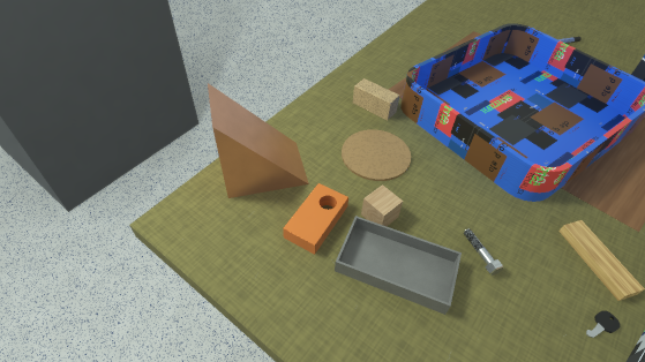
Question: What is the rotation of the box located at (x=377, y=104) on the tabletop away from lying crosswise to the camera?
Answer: ~39 degrees

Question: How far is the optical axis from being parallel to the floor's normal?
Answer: ~40 degrees

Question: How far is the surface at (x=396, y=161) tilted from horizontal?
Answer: ~0 degrees

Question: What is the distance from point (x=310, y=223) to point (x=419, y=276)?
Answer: ~0.129 m

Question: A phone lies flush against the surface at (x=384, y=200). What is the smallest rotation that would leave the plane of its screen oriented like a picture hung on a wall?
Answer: ~90 degrees

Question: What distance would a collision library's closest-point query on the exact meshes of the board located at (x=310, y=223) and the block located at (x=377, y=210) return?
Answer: ~0.019 m

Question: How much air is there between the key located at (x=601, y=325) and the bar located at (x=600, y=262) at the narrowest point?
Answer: ~0.021 m

